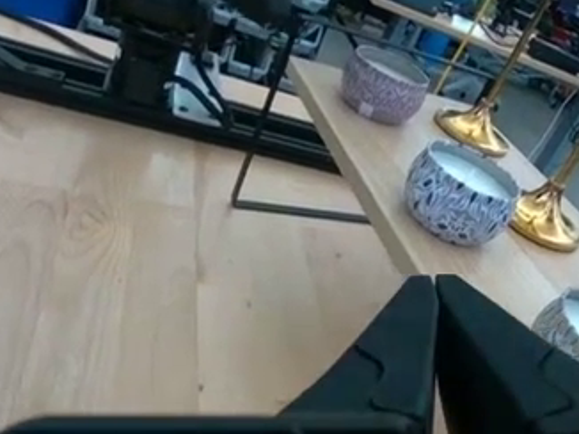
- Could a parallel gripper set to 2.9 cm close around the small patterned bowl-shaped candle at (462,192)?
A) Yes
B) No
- B) No
